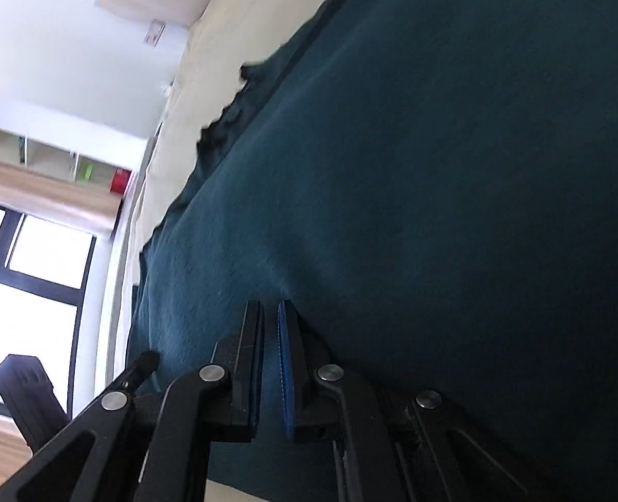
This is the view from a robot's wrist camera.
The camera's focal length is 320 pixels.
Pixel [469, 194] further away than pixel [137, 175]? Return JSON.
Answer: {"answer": false}
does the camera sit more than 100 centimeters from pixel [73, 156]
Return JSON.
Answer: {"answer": true}
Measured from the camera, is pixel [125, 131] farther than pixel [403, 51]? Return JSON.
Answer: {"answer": true}
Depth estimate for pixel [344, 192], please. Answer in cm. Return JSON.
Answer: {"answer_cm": 11.8}
